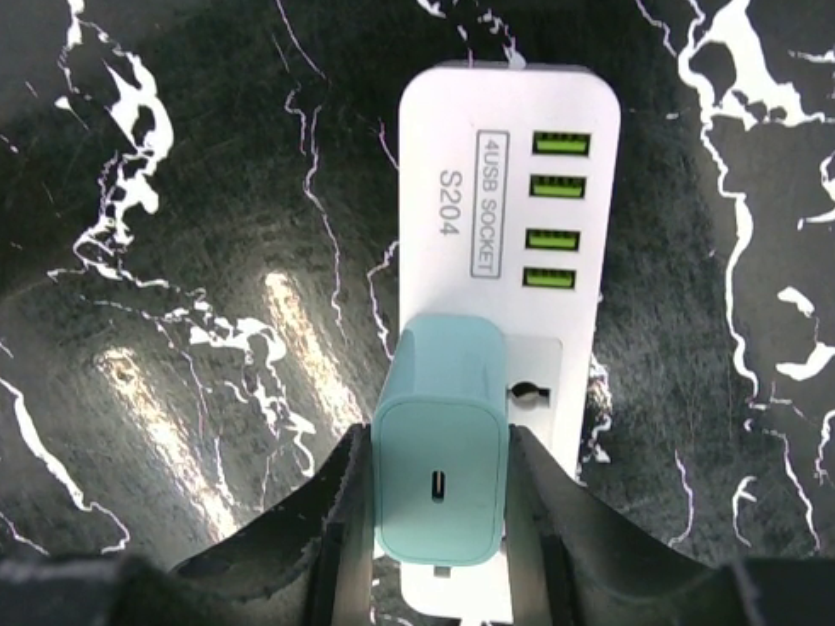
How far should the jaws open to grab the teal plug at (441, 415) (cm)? Maybe 2.7 cm.
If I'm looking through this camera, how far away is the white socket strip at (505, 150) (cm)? It's about 14.6 cm away.
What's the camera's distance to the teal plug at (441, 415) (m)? 0.130 m.
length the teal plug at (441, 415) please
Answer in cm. Looks like 5.7 cm.
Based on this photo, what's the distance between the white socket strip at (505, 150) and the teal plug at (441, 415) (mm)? Roughly 61 mm.
